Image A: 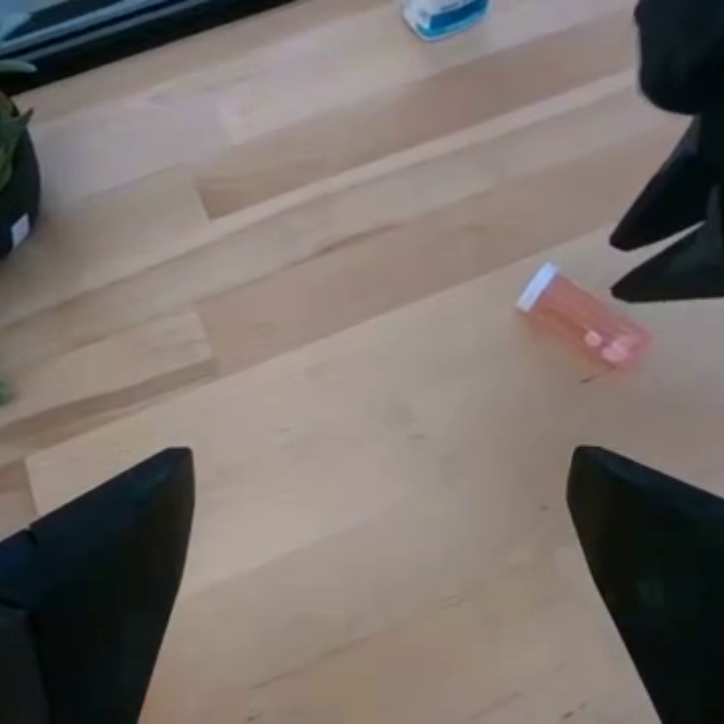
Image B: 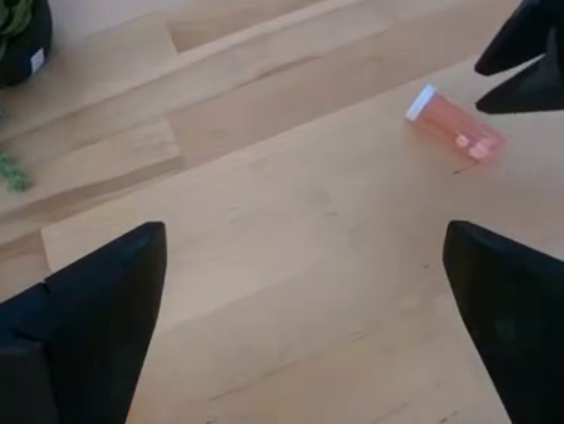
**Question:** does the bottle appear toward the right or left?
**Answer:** Right.

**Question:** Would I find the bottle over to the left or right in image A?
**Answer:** Right.

